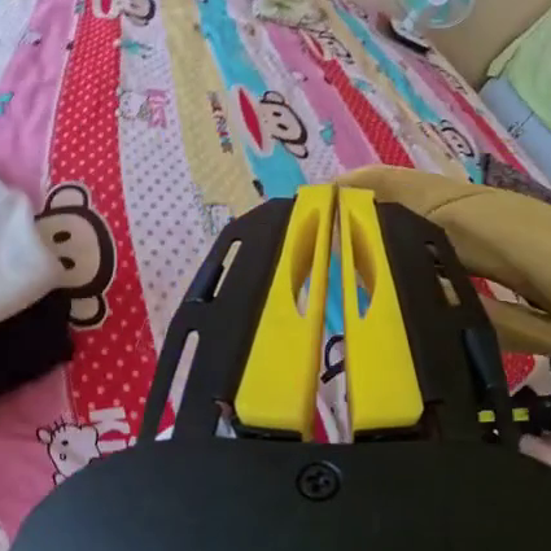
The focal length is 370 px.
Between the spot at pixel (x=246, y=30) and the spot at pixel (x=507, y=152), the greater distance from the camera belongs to the spot at pixel (x=507, y=152).
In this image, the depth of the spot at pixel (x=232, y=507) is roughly 53 millimetres.
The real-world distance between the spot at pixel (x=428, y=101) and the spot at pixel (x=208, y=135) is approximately 888 millimetres.
